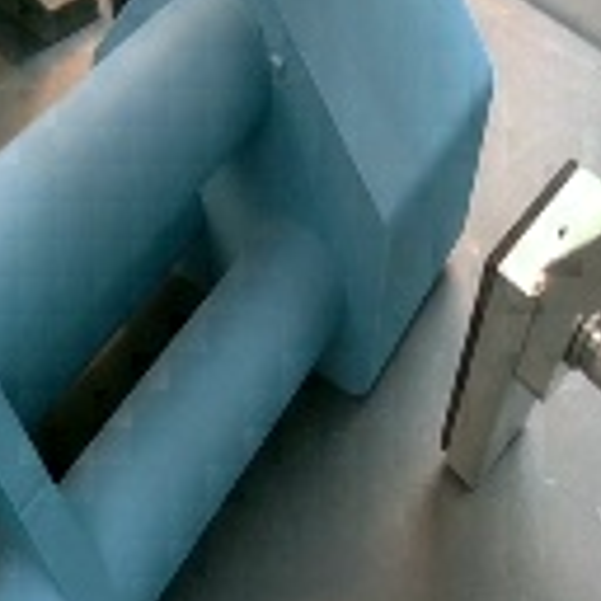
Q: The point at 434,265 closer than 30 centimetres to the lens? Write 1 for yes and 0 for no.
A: 1
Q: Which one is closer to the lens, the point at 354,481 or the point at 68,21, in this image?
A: the point at 354,481
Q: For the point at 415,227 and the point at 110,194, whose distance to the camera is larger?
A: the point at 415,227
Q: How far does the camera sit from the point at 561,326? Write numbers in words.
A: eleven centimetres
